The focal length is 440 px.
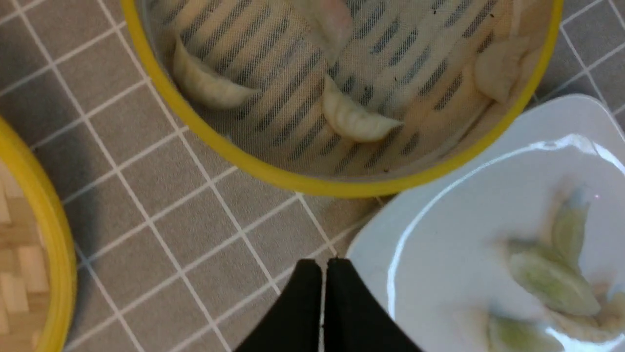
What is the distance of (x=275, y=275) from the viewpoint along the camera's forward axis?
0.303 m

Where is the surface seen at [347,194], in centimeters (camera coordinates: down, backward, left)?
(0.7, -24.5, -1.9)

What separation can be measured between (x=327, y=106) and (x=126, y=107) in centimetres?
13.6

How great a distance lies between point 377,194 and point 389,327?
169 millimetres

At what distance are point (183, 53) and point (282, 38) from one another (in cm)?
6.5

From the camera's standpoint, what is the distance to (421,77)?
29.1 centimetres

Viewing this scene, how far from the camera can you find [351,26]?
0.957 feet

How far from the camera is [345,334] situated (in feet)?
0.263

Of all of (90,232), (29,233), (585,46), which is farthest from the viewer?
(585,46)

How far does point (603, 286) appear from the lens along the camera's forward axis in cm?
32.0

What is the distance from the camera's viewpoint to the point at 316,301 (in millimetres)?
93

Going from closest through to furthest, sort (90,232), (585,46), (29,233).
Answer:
1. (29,233)
2. (90,232)
3. (585,46)

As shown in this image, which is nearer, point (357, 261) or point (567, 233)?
point (357, 261)

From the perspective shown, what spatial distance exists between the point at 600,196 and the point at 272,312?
32.7 cm

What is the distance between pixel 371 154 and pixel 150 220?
6.05 inches

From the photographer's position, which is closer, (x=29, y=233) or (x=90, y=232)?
(x=29, y=233)

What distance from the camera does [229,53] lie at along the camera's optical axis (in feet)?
0.918

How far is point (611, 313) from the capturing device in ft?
1.021

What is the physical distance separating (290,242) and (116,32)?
186 mm

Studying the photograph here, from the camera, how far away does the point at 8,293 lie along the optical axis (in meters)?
0.267

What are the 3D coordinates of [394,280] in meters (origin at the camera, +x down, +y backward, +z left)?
(0.068, -0.300, -0.054)

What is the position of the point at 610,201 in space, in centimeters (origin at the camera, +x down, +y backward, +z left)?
(1.5, -32.9, -22.0)
